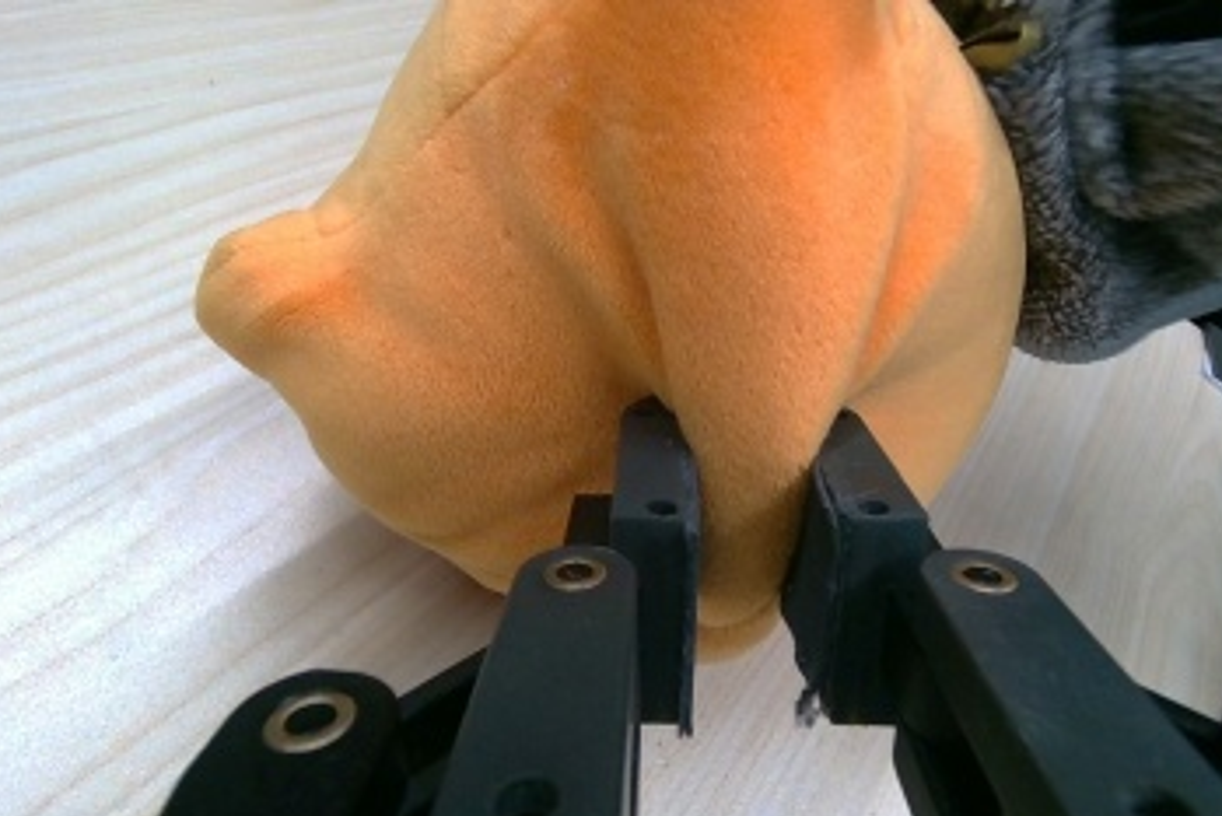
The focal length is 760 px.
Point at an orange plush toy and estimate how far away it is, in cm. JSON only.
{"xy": [670, 201], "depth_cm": 7.9}
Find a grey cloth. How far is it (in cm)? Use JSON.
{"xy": [1181, 141], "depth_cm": 12.6}
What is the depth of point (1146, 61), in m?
0.13
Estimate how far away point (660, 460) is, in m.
0.09
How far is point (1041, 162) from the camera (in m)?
0.14
